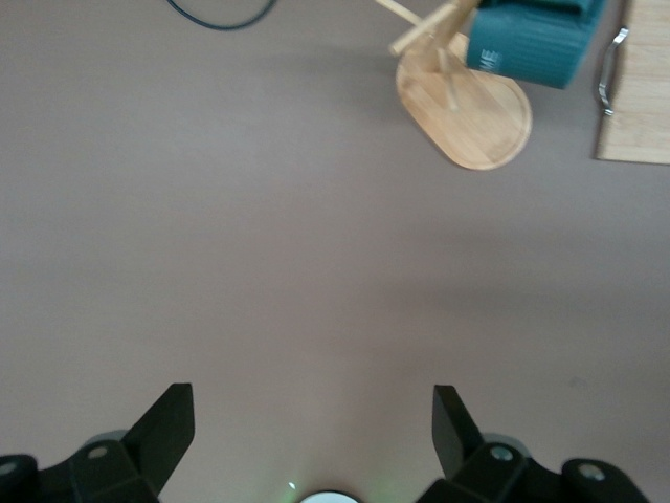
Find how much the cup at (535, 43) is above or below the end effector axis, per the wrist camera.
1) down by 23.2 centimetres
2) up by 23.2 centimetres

2)

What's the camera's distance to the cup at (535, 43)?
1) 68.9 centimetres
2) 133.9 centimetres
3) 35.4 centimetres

3)

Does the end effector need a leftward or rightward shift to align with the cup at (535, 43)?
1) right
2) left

1)

